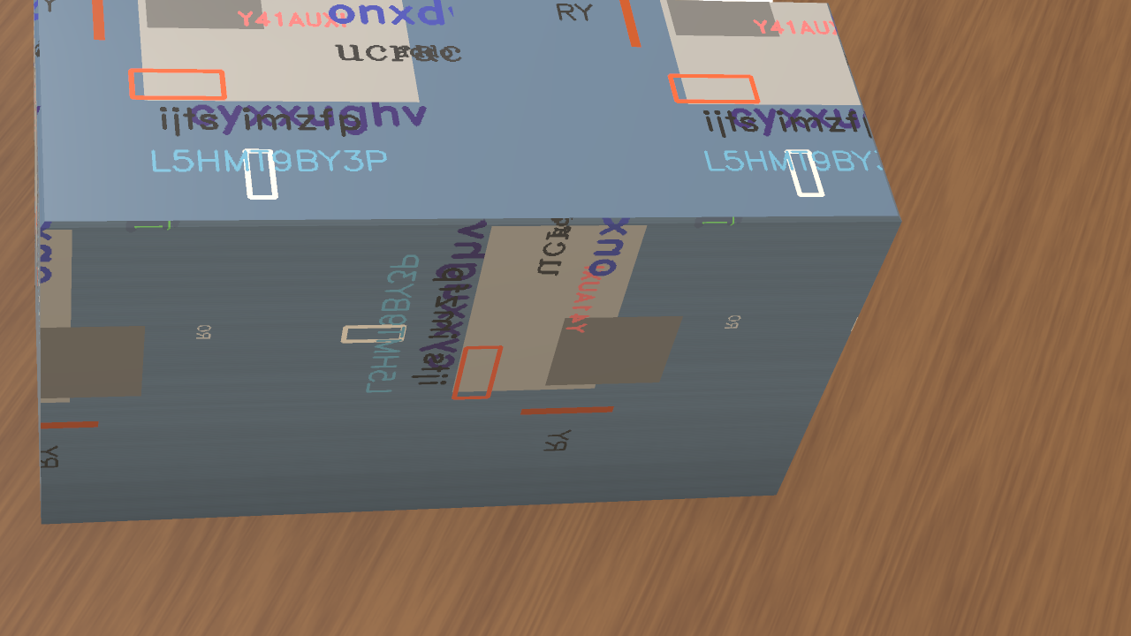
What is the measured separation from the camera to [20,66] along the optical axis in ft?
1.750

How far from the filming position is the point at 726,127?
427 millimetres

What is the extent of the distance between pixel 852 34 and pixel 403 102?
0.214 meters

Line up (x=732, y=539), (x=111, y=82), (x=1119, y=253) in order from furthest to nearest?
(x=1119, y=253)
(x=732, y=539)
(x=111, y=82)

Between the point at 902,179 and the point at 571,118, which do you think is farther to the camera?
the point at 902,179

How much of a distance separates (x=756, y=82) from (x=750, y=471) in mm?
94

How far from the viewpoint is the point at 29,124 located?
52.2 cm

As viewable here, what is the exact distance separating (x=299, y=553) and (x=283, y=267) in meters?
0.085

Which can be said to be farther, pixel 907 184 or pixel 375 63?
pixel 907 184

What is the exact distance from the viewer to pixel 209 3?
42.2 cm

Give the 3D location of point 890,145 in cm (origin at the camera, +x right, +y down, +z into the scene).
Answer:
(8.5, -4.5, 57.2)

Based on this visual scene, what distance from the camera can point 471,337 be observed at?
427 millimetres

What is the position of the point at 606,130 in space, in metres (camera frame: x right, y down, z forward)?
(0.008, -0.036, 0.420)

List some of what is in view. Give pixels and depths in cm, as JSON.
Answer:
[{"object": "box", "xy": [439, 251], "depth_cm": 40.5}]

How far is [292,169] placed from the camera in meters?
0.399

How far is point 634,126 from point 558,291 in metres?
0.035

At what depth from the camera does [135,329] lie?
16.07 inches

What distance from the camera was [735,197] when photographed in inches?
16.36
